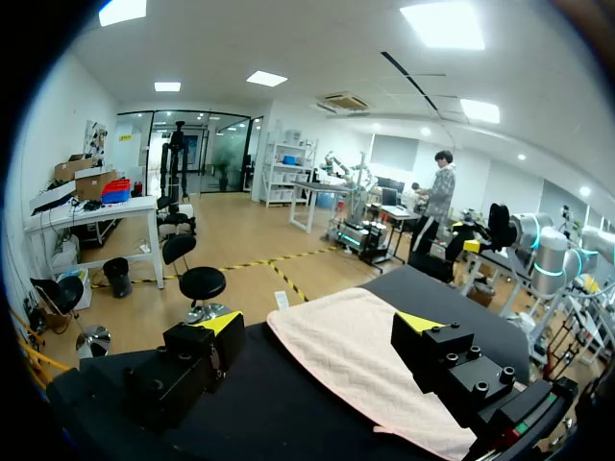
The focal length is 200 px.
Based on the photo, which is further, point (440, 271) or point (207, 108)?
point (207, 108)

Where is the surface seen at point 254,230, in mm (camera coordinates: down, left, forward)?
(-104, 854, 2766)

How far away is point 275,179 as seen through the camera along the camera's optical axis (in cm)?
378.6

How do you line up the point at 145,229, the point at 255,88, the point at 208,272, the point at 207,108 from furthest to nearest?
1. the point at 207,108
2. the point at 255,88
3. the point at 145,229
4. the point at 208,272

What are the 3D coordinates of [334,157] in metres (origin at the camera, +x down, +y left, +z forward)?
(-0.971, -0.240, 2.349)

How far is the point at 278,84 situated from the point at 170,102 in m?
2.60

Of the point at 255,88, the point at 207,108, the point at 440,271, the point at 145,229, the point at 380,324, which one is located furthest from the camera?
the point at 207,108

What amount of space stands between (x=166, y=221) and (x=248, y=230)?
113.9 cm

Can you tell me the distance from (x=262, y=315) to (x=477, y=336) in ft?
4.30

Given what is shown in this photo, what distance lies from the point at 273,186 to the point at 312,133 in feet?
4.54

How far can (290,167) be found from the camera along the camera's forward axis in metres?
3.81

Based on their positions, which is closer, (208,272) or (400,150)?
(208,272)

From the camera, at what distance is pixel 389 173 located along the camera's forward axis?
168.65 inches

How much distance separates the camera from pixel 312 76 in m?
2.27

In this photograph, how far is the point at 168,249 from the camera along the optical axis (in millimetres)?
926

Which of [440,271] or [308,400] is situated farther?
[440,271]

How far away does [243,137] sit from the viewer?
411.8cm

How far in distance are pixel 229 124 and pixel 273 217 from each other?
2.61 meters

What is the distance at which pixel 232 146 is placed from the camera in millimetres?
4097

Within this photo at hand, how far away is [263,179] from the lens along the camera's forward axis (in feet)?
12.71

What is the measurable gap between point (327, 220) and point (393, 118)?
2345mm

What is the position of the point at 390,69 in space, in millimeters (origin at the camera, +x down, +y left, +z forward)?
(-2050, -919, 1722)

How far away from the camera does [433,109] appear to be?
2355 mm
